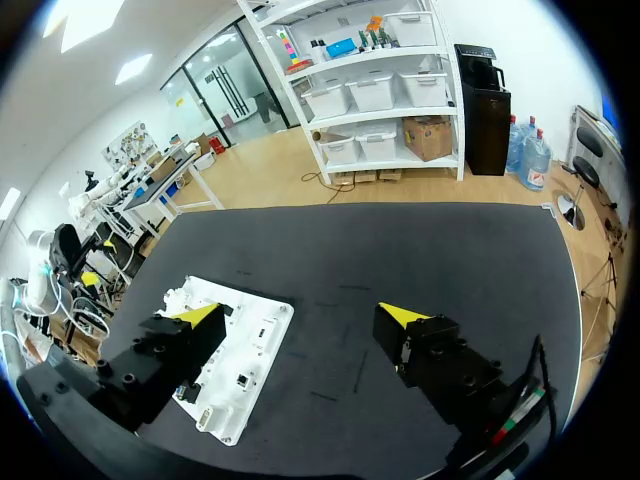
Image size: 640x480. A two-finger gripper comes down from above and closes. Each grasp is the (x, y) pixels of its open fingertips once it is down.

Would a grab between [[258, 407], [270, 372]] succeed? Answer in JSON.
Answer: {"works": false, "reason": "misses"}

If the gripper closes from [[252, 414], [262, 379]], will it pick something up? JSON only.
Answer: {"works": false, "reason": "misses"}

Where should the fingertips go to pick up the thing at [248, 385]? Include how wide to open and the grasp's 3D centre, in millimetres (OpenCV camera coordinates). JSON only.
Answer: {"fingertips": [[236, 394], [259, 368]], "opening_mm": 58, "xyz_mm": [-85, 207, 234]}

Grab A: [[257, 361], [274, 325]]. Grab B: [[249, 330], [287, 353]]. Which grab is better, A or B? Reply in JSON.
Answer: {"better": "B", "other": "finger_hits_object"}

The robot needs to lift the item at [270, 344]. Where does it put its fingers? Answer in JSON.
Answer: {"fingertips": [[254, 325], [284, 350]]}

